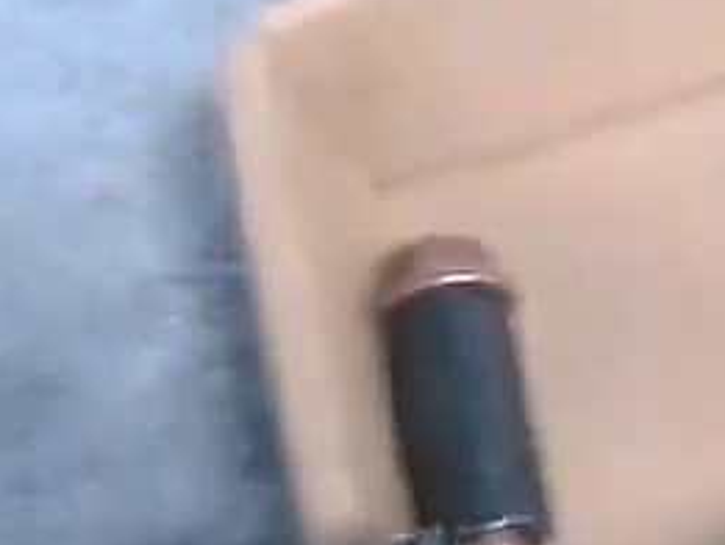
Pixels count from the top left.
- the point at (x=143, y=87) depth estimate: 8.9 in
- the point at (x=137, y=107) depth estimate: 8.8 in
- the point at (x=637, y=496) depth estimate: 6.6 in
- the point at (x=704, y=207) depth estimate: 7.3 in
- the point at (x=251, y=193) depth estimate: 6.3 in
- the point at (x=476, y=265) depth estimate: 6.7 in
